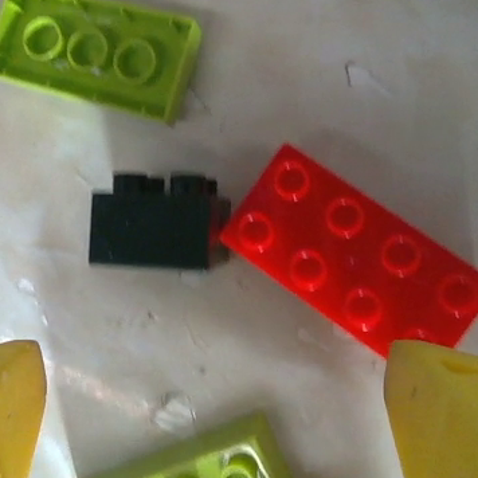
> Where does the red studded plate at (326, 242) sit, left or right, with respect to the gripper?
right
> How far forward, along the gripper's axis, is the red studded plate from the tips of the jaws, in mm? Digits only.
41
